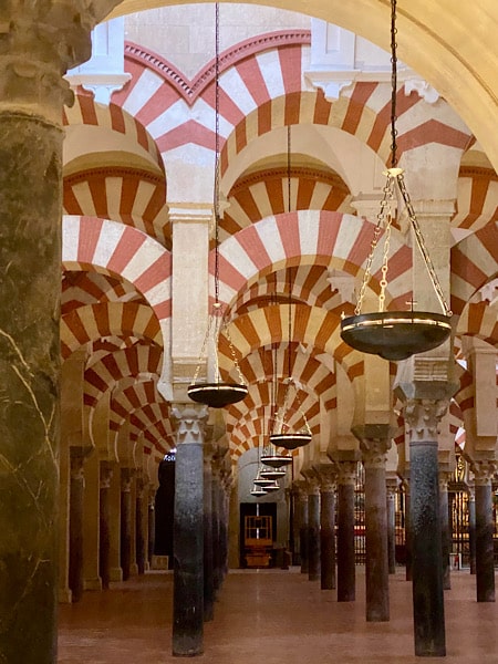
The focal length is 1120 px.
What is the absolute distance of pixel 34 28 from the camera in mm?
3363

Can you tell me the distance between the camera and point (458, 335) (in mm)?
15273

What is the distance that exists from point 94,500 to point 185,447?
8.30m

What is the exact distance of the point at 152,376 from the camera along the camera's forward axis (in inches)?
726

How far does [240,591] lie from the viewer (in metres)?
17.5

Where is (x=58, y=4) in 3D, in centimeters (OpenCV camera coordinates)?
(-58, -100, 342)

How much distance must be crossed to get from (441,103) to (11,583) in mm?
6764

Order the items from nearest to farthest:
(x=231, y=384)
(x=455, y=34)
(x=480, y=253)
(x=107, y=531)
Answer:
(x=455, y=34) < (x=231, y=384) < (x=480, y=253) < (x=107, y=531)

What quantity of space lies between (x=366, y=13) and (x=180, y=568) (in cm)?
537

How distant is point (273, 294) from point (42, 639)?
39.5 ft

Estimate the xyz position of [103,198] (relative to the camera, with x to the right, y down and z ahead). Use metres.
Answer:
(-1.56, -1.43, 12.06)

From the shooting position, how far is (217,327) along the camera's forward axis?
9.41 metres

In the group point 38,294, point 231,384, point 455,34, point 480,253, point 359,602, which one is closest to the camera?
point 38,294

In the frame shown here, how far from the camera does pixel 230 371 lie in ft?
44.1

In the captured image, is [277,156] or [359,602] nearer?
[277,156]

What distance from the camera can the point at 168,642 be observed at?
394 inches

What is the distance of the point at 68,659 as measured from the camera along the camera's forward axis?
8758 mm

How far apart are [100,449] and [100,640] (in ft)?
25.1

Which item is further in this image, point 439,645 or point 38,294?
point 439,645

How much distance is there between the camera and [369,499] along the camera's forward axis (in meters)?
12.3

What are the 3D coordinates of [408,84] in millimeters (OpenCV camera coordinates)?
(1268, -1961, 8906)

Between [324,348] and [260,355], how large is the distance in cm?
459

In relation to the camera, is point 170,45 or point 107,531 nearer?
point 170,45
